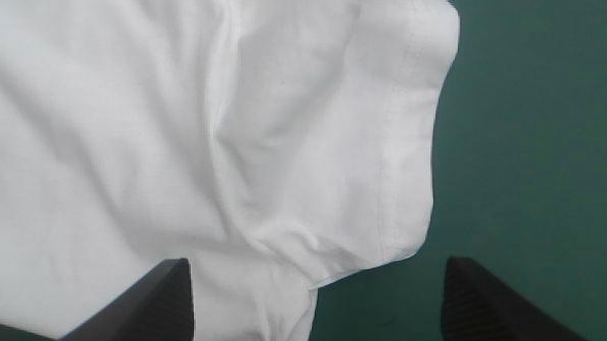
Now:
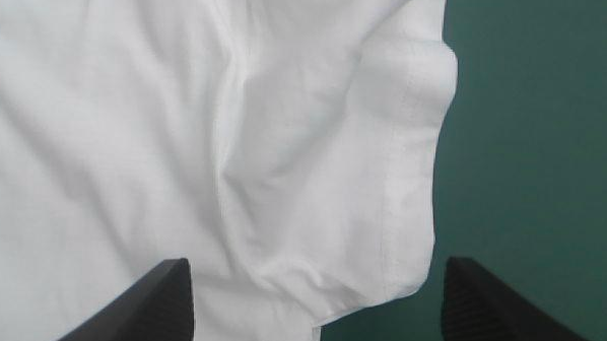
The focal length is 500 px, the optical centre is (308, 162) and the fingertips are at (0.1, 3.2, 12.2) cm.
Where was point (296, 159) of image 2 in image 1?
[292, 119]
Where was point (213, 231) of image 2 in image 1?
[207, 193]
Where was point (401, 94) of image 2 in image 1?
[401, 53]
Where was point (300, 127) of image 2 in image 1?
[296, 86]
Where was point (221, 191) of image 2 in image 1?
[215, 152]
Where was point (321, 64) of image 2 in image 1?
[317, 19]
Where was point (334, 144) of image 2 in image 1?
[331, 105]
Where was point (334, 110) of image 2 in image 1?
[331, 68]
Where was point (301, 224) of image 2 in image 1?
[298, 187]
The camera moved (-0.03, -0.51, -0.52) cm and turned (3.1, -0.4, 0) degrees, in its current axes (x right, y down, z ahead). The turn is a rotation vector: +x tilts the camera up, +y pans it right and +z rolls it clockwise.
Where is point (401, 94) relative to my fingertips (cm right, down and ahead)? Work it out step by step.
In image 1: (401, 53)
Lens distortion: small
With the camera's turn undone = (401, 53) rotated by (-3.1, 0.4, 0) degrees = (404, 81)
Shift in y = 81 - 94 = -13 px
Pixels from centre = 81 - 162 = -81 px
Depth = (focal length * move down - pixels from centre * move ahead) / shift = (500 * (-0.51) - (-81) * (-0.52)) / (-13) = (-255 - 42.12) / (-13) = -297.12 / (-13) = 22.9 cm
Right of the camera = (x - centre x) * depth / focal length = (401 - 308) * 22.9 / 500 = 4.3 cm
Down from the camera = (y - centre y) * depth / focal length = (94 - 162) * 22.9 / 500 = -3.1 cm
From the fingertips = (right, down, depth) - fingertips = (4.3, -3.1, 22.9) - (0.1, 3.2, 12.2) = (4.2, -6.3, 10.7) cm
Would the fingertips close on that exact spot? no
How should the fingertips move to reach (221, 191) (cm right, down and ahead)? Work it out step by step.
In image 1: (215, 152)
Lens distortion: small, but the parallax is too slight for a reliable depth
Depth ~ 22.5 cm
Right of the camera = (x - centre x) * depth / focal length = (221 - 308) * 22.5 / 500 = -3.9 cm
Down from the camera = (y - centre y) * depth / focal length = (191 - 162) * 22.5 / 500 = 1.3 cm
From the fingertips = (right, down, depth) - fingertips = (-3.9, 1.3, 22.5) - (0.1, 3.2, 12.2) = (-4.0, -1.9, 10.3) cm
Would the fingertips close on that exact spot? no
